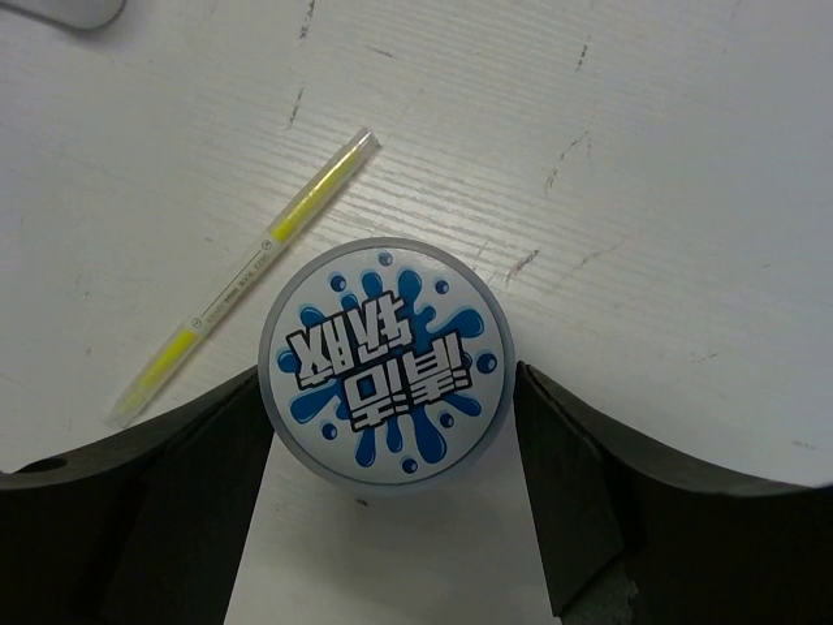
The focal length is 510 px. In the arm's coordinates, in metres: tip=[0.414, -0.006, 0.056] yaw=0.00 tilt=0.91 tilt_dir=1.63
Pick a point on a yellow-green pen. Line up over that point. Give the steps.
Yellow-green pen: at (352, 156)
Spot straight below the gripper: (395, 376)
Error right in the picture ≈ -0.022 m
Error up in the picture ≈ 0.079 m
Picture right, in the arm's axes = (cos(yaw), sin(yaw)) = (cos(0.00), sin(0.00)) = (1.000, 0.000)
Picture up, in the arm's axes = (-sin(yaw), cos(yaw)) = (0.000, 1.000)
Move = error right * picture right + error up * picture up = -0.022 * (1.000, 0.000) + 0.079 * (0.000, 1.000) = (-0.022, 0.079) m
New position = tip + move = (0.414, -0.006) + (-0.022, 0.079) = (0.392, 0.073) m
Length of the move = sqrt((-0.022)^2 + 0.079^2) = 0.082 m
Lined up to begin with (within 0.02 m)? 0.082 >= 0.02, so no
